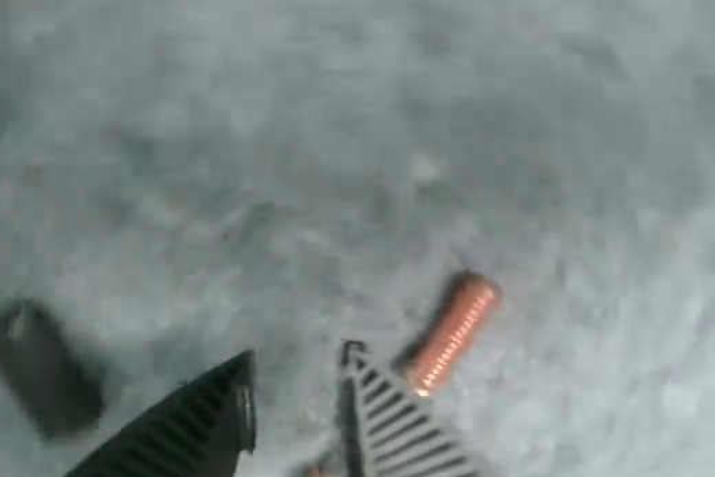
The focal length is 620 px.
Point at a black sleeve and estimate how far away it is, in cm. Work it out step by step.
Position in the image: (43, 367)
Edge pixels: (1, 310), (83, 428)
Size in pixels = sqrt((83 - 1)^2 + (428 - 310)^2) = 144 px
Real size: about 3.5 cm
Distance = focal length * real size / size in pixels = 620 * 3.5 / 144 = 15.1 cm
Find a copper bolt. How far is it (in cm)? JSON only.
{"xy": [453, 334], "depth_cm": 13.9}
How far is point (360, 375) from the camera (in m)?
0.118
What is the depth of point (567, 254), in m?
0.132
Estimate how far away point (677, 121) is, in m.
0.118
